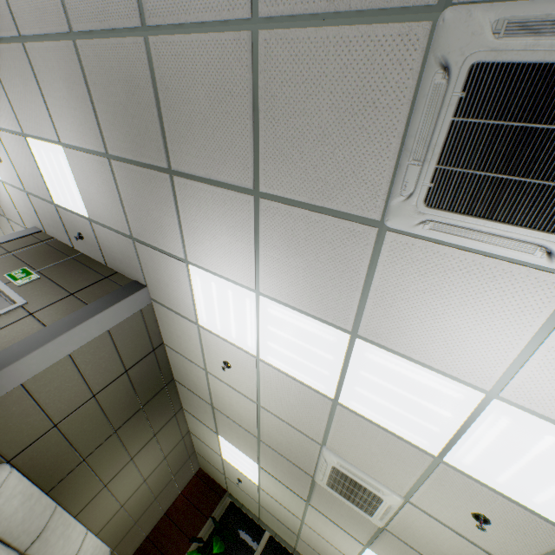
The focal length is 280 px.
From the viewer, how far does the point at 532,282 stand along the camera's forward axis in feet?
4.89

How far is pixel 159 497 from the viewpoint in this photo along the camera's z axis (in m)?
6.34

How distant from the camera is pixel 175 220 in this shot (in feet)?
9.64

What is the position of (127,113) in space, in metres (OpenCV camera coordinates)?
(-1.38, -1.51, 2.56)

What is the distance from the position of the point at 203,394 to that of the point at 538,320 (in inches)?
185

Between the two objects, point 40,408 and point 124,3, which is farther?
point 40,408

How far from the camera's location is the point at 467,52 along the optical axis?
1.18 metres

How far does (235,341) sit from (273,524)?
5693 millimetres

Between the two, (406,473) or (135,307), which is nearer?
(406,473)

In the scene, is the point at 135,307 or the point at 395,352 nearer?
the point at 395,352

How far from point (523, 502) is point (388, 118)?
307cm

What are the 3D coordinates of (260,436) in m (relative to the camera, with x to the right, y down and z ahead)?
(-0.27, 2.53, 4.41)

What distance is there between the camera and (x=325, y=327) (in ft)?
8.15

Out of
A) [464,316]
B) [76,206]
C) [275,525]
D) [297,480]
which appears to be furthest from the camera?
[275,525]

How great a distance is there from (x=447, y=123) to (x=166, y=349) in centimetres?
487

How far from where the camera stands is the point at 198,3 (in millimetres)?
1747

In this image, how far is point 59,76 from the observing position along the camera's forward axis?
112 inches

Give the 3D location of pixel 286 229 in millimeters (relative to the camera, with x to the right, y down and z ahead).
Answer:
(72, -382, 2205)

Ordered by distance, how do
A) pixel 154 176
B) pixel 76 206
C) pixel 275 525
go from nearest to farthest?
pixel 154 176, pixel 76 206, pixel 275 525

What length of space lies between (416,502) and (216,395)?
3.01 m

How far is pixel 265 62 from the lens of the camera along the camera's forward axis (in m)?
1.70

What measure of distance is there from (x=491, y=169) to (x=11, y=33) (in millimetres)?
4645

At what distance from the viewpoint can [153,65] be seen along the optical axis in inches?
85.4
